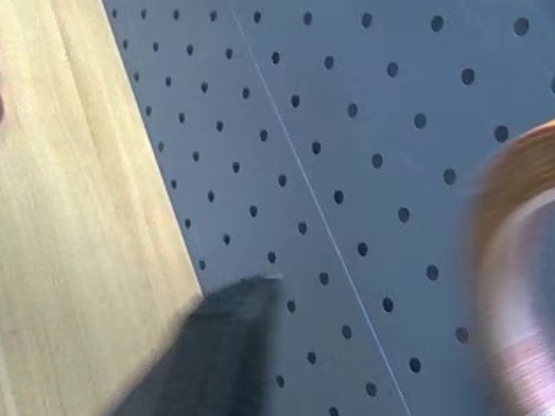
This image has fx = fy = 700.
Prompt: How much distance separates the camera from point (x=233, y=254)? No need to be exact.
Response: Somewhere near 32 centimetres.

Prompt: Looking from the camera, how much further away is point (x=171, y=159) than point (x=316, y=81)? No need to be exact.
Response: Estimated 8 centimetres.

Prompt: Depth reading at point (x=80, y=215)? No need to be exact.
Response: Estimated at 33 centimetres.

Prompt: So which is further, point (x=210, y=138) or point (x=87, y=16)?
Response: Farther: point (x=87, y=16)

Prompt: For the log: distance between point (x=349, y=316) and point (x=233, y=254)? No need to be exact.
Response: About 7 centimetres, straight-line.

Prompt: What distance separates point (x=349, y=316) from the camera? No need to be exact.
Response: The depth is 26 centimetres.

